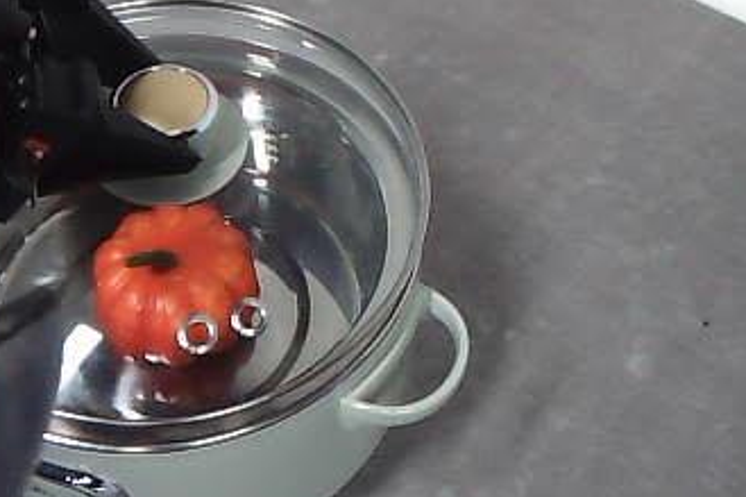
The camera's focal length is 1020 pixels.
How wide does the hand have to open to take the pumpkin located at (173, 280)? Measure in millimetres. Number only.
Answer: 79
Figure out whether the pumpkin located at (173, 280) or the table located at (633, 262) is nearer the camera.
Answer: pumpkin
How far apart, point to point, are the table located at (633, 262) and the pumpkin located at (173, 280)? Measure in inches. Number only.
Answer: 12.1
